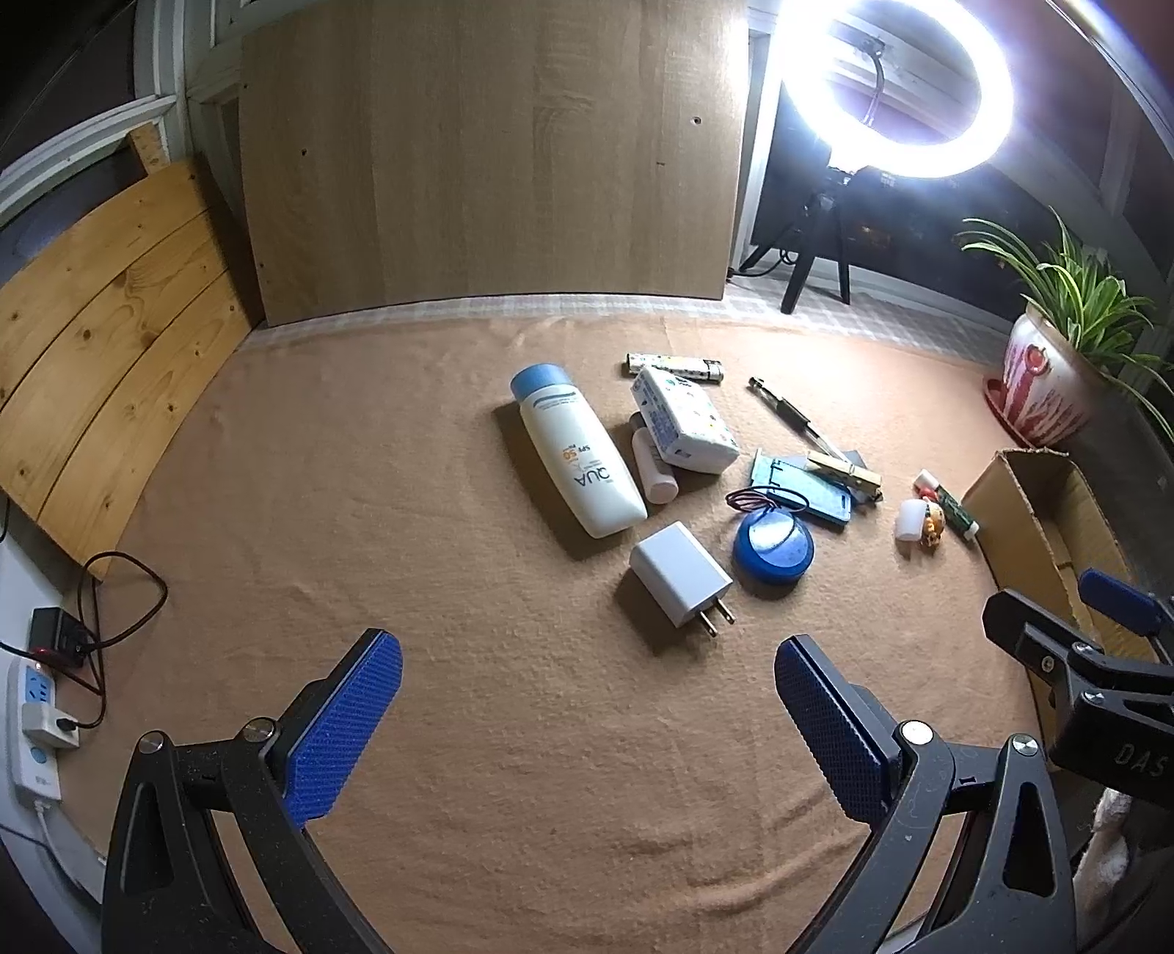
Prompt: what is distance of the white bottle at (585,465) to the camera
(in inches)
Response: Roughly 10.6in

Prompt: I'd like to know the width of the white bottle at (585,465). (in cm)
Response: Roughly 4.6cm

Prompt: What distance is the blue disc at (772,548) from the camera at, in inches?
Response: Roughly 9.8in

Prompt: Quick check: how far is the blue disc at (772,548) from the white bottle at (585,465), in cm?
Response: Roughly 12.2cm

